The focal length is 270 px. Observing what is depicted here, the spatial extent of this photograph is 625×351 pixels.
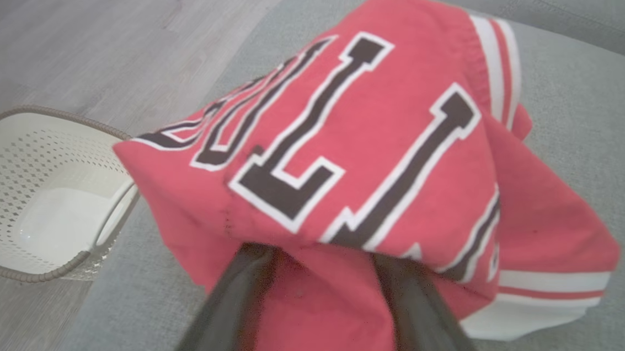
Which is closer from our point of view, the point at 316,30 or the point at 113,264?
the point at 113,264

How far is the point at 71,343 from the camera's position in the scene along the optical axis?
14.2cm

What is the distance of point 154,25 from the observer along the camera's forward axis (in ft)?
2.639

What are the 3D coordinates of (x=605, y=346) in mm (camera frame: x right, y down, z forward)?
(147, 86, 117)

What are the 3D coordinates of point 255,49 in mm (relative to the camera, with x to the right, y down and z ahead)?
(-49, -109, 238)

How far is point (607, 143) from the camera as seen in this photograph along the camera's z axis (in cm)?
17.4

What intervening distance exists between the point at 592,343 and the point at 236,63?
295 millimetres

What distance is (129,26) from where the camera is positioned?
0.796m

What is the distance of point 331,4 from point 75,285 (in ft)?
1.949

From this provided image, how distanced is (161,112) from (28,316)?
0.471 metres

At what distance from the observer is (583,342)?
11.9cm

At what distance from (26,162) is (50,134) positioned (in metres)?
0.076

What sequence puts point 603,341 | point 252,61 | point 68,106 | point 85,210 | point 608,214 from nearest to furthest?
point 603,341
point 608,214
point 252,61
point 85,210
point 68,106

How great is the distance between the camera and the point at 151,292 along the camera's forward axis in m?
0.143

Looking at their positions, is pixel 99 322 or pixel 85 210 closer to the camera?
pixel 99 322

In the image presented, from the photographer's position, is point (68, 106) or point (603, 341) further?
point (68, 106)

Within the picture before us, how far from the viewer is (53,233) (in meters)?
0.501

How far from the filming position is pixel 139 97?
2.226ft

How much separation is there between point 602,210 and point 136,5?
1.142 metres

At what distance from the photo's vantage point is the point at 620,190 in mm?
156

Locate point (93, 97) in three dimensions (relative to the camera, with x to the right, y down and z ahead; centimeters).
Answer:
(-54.3, -19.5, 67.2)

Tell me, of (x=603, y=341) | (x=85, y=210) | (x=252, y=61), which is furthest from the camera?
(x=85, y=210)

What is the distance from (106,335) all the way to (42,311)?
484 mm
